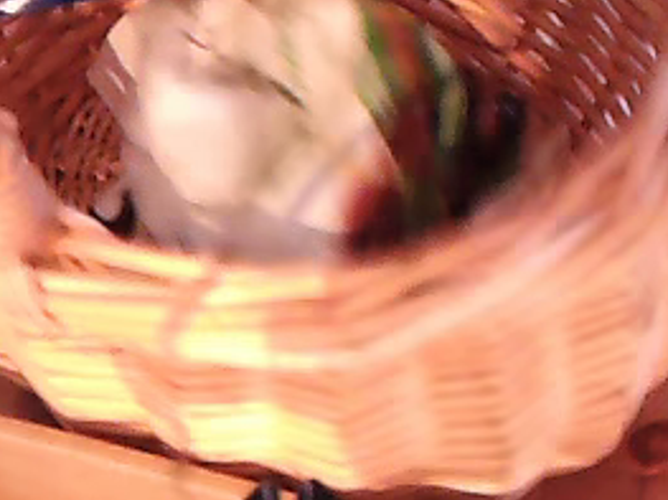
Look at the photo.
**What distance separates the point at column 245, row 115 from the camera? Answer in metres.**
0.237 m.

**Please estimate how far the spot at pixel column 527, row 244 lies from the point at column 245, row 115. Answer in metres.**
0.070 m.

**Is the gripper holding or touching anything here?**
I can't tell; no gripper is clearly visible.

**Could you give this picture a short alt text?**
A blurry close-up of a woven basket with pale and colorful items inside.

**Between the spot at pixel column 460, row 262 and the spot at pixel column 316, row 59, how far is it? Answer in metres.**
0.068 m.

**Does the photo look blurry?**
Yes, quite blurry.

